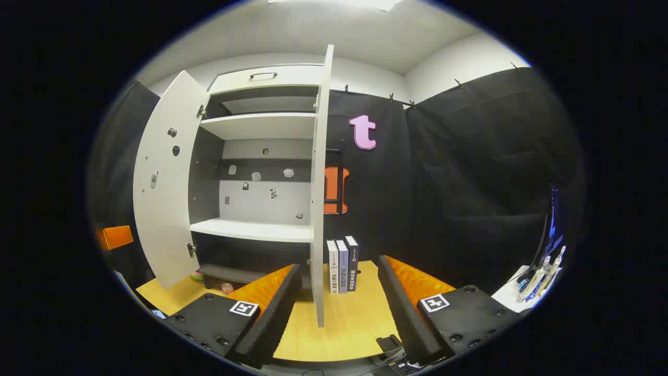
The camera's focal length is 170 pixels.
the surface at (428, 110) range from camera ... 103.2 centimeters.
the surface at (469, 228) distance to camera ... 73.9 centimeters.
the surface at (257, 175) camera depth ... 78.9 centimeters.
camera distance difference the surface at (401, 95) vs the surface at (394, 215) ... 39.9 centimeters.
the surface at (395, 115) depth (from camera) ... 119.3 centimeters.
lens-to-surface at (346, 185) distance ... 110.0 centimeters.
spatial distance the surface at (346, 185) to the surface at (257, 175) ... 57.5 centimeters.
